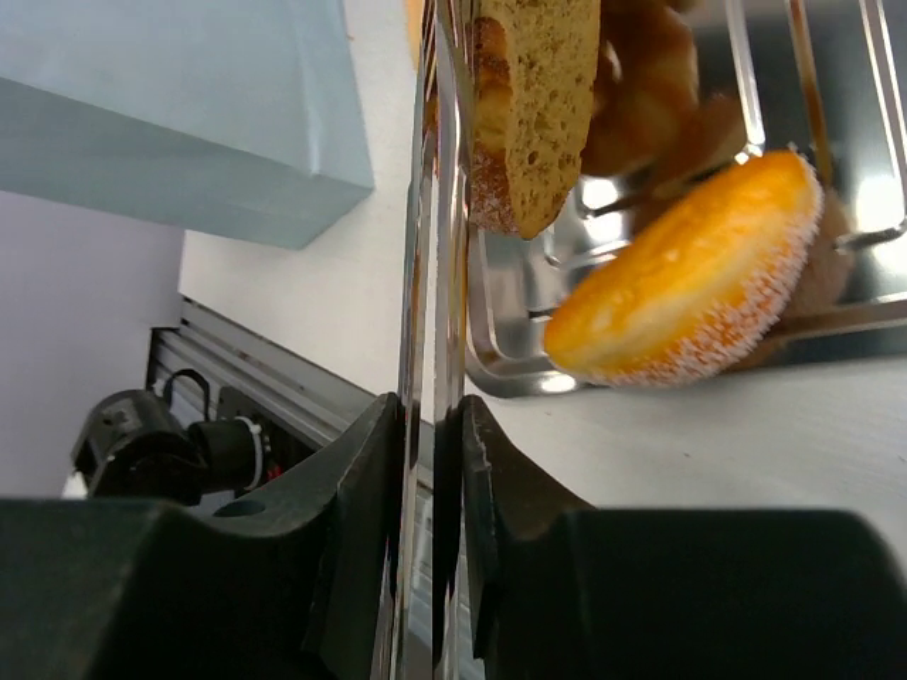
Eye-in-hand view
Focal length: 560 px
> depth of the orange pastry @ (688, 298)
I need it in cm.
The depth is 19.0 cm.
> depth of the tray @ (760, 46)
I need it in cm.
The depth is 22.9 cm.
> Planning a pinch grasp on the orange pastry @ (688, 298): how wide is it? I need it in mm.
It's about 59 mm across.
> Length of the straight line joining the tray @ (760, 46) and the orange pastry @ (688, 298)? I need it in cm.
Estimated: 12.5 cm.
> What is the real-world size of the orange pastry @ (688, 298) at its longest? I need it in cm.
Roughly 10.2 cm at its longest.
